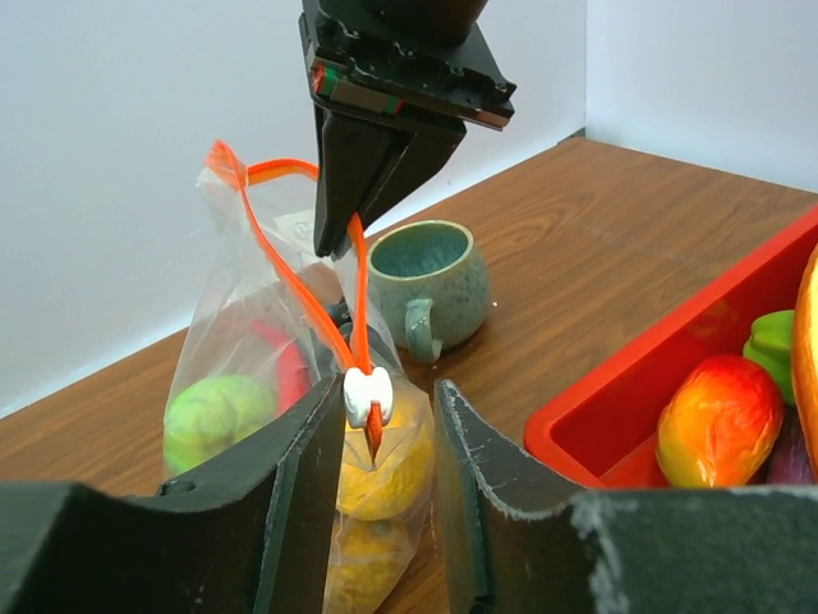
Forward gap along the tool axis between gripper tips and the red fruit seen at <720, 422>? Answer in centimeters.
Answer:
~5.1 centimeters
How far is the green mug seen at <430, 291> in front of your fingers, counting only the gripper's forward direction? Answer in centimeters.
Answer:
~18.8 centimeters
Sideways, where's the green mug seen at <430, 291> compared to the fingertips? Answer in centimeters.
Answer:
right 1.9 centimeters
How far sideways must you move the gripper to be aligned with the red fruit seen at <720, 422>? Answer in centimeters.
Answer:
right 17.3 centimeters
